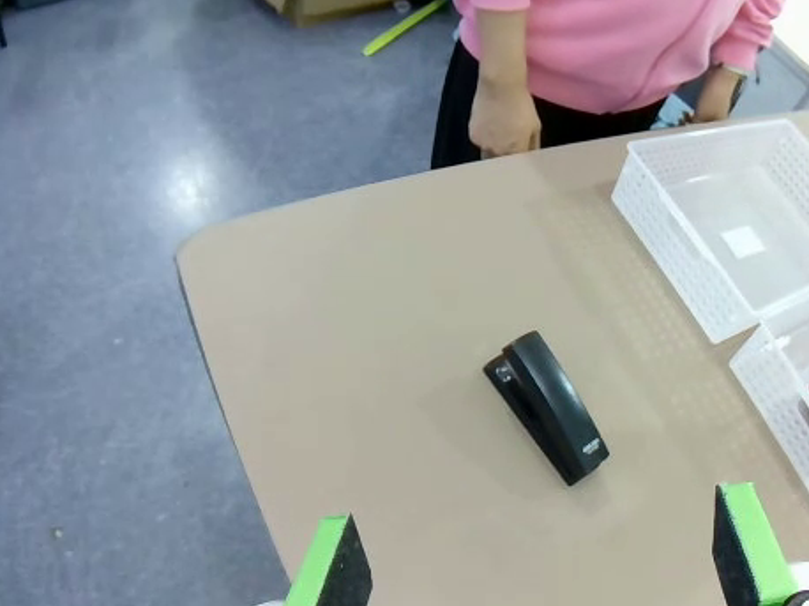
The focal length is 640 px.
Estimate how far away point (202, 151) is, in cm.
170.0
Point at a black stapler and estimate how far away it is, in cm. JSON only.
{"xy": [529, 377], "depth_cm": 47.0}
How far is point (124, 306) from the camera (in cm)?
139.7
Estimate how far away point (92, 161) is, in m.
1.589
